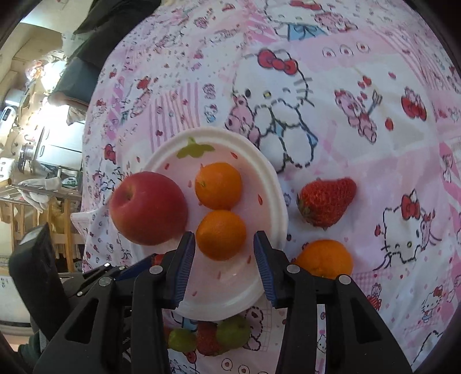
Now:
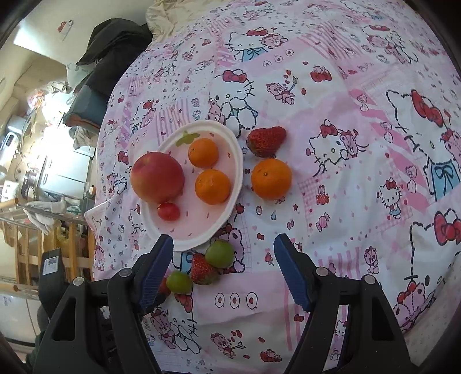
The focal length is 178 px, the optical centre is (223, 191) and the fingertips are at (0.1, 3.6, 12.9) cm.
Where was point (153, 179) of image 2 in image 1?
[140, 216]
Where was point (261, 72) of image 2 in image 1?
[322, 64]
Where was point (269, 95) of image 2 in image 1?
[339, 114]
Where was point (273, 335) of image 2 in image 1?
out of view
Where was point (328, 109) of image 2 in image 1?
[420, 172]
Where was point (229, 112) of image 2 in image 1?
[267, 125]
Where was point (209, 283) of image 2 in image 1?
[216, 355]
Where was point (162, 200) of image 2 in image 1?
[153, 241]
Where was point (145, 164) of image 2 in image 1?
[129, 195]
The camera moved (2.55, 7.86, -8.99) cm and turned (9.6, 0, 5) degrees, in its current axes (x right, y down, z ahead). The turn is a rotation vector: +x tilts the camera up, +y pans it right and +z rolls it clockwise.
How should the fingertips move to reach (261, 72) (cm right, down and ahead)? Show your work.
Same point in image 1: (322, 64)
Lens distortion: too large to triangulate
Depth ≈ 22.6 cm
Right of the camera ≈ 5.9 cm
Down from the camera ≈ -18.6 cm
Offset = (right, down, depth) − fingertips = (5.9, -18.6, 22.6) − (0.1, 3.6, 12.9) = (5.8, -22.2, 9.7) cm
Would closing now pinch that exact spot? no
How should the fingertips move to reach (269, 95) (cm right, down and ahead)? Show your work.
Same point in image 1: (339, 114)
Lens distortion: too large to triangulate
Depth ≈ 21.1 cm
Right of the camera ≈ 6.2 cm
Down from the camera ≈ -13.0 cm
Offset = (right, down, depth) − fingertips = (6.2, -13.0, 21.1) − (0.1, 3.6, 12.9) = (6.1, -16.6, 8.2) cm
Would closing now pinch that exact spot? no
